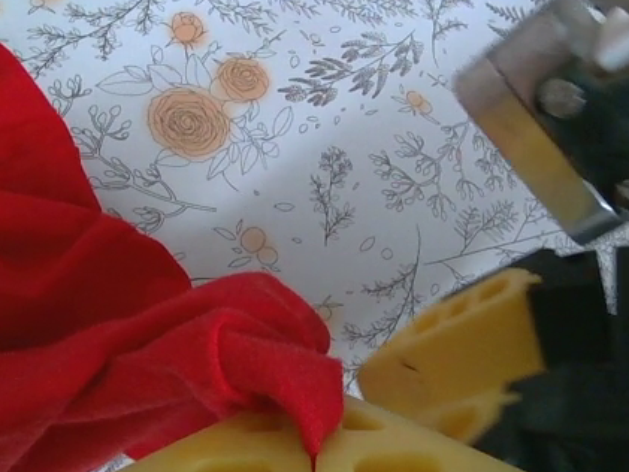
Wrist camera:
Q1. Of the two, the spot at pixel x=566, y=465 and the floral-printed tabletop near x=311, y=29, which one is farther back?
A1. floral-printed tabletop near x=311, y=29

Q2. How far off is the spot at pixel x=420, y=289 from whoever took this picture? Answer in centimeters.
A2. 29

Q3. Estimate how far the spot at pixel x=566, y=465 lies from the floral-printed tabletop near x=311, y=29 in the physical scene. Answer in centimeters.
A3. 28

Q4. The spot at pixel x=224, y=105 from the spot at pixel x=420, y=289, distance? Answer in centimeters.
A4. 13

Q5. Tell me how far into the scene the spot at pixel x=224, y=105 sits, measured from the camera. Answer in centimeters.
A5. 29

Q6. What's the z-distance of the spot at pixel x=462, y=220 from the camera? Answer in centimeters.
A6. 32

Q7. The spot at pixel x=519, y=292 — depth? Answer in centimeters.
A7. 15

